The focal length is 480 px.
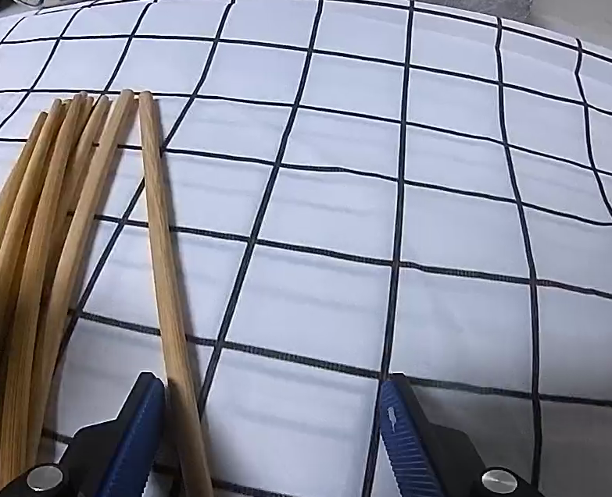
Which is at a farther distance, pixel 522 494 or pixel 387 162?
pixel 387 162

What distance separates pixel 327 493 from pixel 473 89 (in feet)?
0.61

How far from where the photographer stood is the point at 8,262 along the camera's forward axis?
14.0cm

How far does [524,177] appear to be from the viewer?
183 millimetres

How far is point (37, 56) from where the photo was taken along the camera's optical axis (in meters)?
0.22

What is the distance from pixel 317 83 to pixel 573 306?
14.4 cm

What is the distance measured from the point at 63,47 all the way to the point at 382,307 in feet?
0.72

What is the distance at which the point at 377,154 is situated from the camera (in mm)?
187

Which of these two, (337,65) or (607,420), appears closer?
(607,420)

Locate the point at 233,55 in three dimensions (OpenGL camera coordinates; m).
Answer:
(-0.034, 0.095, -0.219)

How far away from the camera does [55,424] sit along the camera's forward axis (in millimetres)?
113

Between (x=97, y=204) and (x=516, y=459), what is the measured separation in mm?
161

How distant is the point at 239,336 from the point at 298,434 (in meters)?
0.03

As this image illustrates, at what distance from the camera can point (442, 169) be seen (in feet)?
0.60

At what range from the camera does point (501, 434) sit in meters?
0.12

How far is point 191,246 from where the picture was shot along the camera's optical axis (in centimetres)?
15.4

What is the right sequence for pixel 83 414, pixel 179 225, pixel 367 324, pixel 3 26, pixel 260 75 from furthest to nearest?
pixel 3 26, pixel 260 75, pixel 179 225, pixel 367 324, pixel 83 414

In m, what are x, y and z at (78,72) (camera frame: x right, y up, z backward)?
(-0.116, 0.094, -0.218)

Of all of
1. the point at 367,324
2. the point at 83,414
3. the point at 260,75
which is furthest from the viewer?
the point at 260,75

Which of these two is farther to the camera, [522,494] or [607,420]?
[607,420]

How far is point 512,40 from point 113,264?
21.7 cm

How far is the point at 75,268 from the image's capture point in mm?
144

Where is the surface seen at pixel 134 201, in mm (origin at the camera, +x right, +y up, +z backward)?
(-62, 17, -166)
